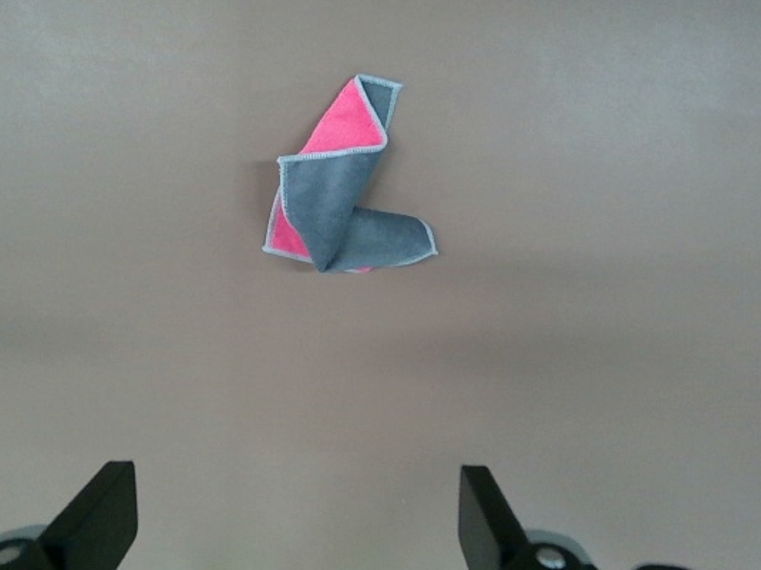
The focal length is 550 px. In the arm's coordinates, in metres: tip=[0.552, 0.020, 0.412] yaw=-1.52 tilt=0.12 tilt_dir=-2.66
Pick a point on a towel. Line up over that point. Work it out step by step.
Towel: at (322, 228)
Spot straight below the gripper: (303, 245)
Offset right in the picture ≈ 0.018 m
Offset up in the picture ≈ 0.023 m
Picture right, in the arm's axes = (cos(yaw), sin(yaw)) = (cos(-1.52), sin(-1.52)) = (0.051, -0.999)
Picture up, in the arm's axes = (-sin(yaw), cos(yaw)) = (0.999, 0.051)
Move = offset right · picture right + offset up · picture up = 0.018 · (0.051, -0.999) + 0.023 · (0.999, 0.051) = (0.024, -0.017) m
New position = tip + move = (0.552, 0.020) + (0.024, -0.017) = (0.576, 0.003) m
Distance to move = √(0.024² + (-0.017)²) = 0.029 m
Already lined up (within 0.02 m)? 0.029 ≥ 0.02, so no
